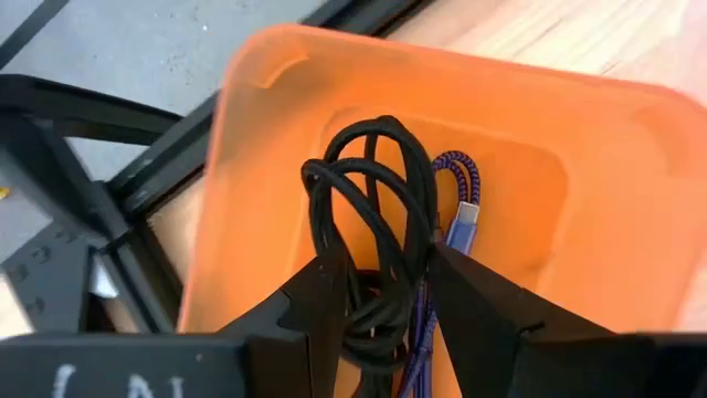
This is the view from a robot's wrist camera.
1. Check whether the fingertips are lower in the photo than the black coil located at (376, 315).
No.
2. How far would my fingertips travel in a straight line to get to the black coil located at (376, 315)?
The gap is 2.6 cm.
